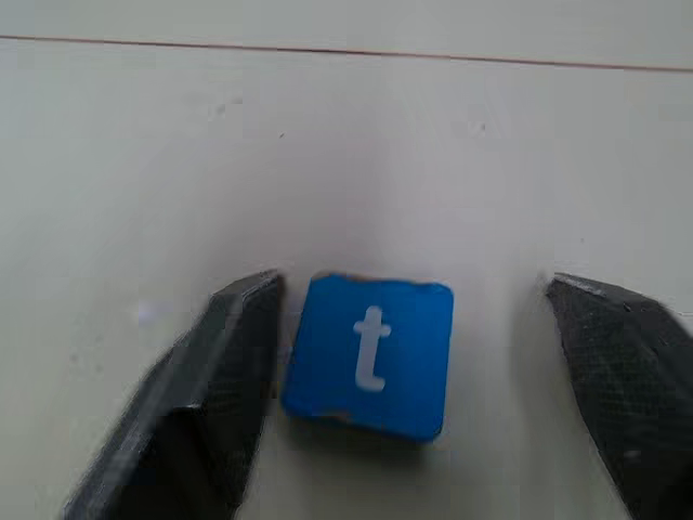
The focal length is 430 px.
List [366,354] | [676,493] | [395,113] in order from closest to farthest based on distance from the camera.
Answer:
[676,493] < [366,354] < [395,113]

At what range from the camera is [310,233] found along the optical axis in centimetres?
11.6

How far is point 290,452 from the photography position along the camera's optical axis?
0.289ft

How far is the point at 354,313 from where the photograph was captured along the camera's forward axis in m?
0.09

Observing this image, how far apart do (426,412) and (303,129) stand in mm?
94

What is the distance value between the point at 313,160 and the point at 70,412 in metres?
0.09

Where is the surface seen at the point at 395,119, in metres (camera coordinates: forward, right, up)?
(0.137, 0.018, 0.045)

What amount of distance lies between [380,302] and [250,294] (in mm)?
28

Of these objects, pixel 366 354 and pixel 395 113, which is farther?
pixel 395 113

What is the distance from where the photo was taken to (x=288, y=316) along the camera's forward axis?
10.3cm

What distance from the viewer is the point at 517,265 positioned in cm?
10.8

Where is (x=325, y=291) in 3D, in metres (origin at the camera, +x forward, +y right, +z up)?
(0.093, -0.003, -0.007)

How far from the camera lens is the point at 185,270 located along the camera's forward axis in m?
0.11

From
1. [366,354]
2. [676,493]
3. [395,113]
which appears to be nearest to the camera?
[676,493]

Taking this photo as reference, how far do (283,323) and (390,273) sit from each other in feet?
0.10

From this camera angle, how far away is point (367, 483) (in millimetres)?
84

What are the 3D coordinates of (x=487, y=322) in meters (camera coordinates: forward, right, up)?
(0.101, 0.035, -0.015)

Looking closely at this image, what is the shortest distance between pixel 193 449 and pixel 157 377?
1.2cm

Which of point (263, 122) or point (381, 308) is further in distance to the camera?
point (263, 122)

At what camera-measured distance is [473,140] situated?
131 millimetres

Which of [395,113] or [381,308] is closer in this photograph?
[381,308]

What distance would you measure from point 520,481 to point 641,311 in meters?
0.04

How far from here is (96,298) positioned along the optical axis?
10.8 centimetres
